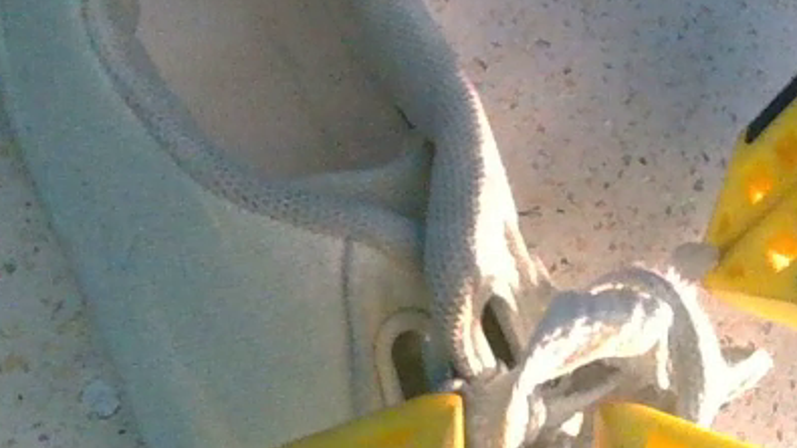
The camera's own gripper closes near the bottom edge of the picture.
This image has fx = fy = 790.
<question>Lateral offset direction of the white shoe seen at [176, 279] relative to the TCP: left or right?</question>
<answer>left</answer>
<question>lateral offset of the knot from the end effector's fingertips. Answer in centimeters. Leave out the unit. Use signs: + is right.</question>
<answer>0.7</answer>
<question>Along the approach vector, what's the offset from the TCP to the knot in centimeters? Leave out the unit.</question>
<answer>1.5</answer>
